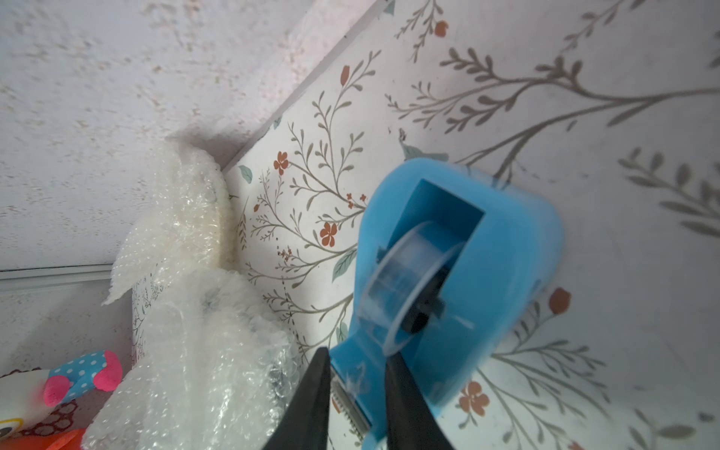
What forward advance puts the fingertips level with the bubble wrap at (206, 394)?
Still 1 in.

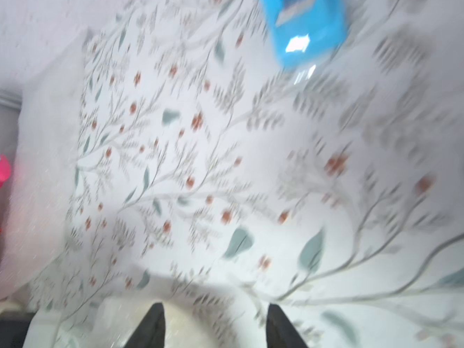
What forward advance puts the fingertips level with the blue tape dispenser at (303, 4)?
Still 5 in.

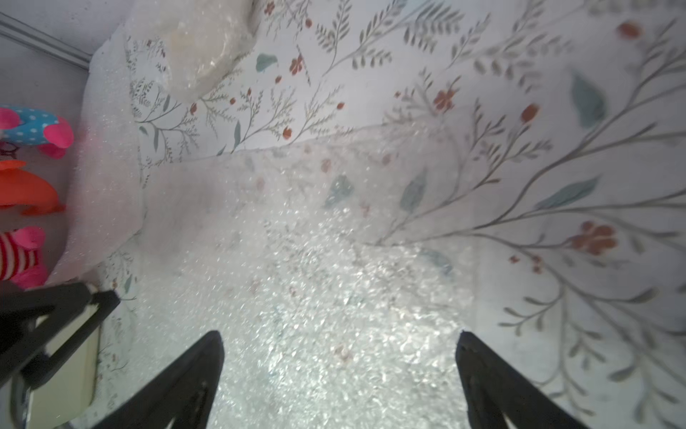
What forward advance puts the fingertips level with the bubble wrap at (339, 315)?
Still 3 in.

